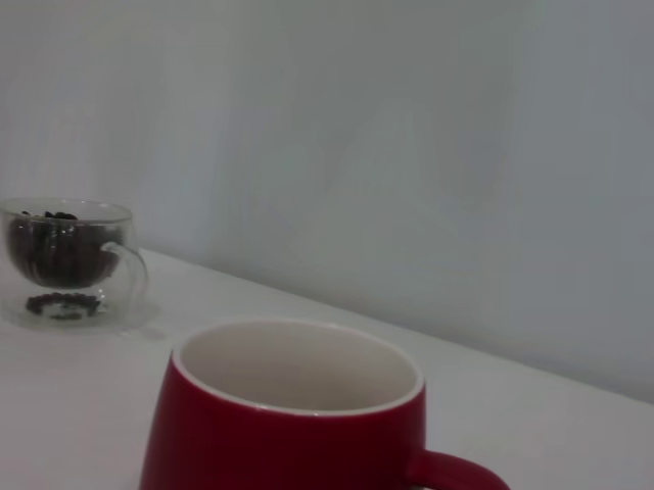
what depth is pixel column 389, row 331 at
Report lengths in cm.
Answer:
The depth is 53cm.
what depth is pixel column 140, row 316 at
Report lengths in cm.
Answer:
The depth is 49cm.
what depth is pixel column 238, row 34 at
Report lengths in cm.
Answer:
The depth is 56cm.
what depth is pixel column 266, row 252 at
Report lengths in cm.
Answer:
The depth is 60cm.
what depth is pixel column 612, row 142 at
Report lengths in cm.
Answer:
The depth is 46cm.
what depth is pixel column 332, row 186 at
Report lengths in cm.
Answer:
The depth is 56cm.
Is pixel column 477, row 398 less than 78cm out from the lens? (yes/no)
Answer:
Yes
